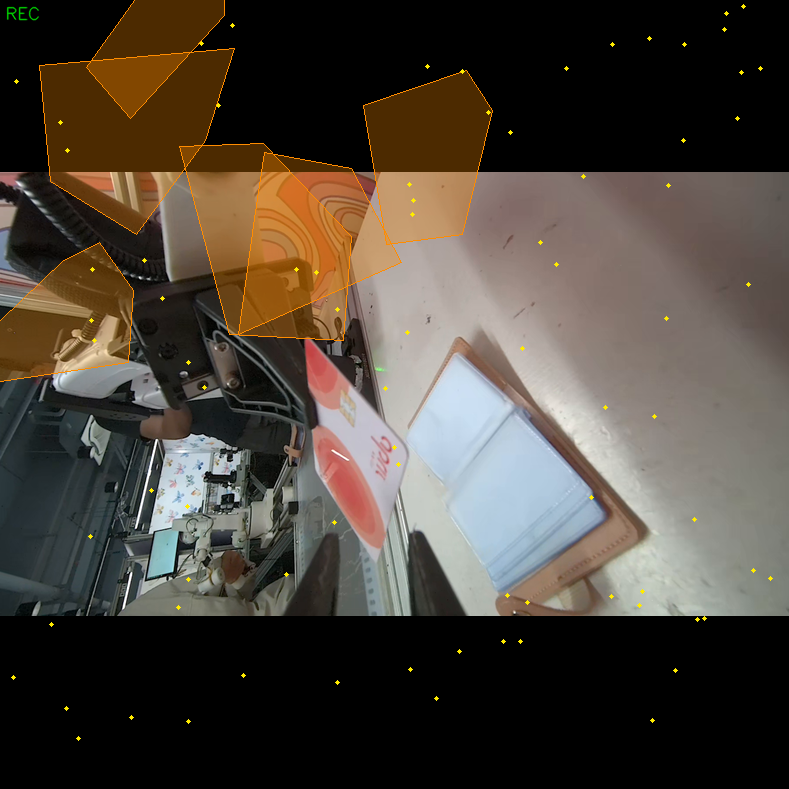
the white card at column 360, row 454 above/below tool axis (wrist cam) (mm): up 21
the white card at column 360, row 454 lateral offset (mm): left 3
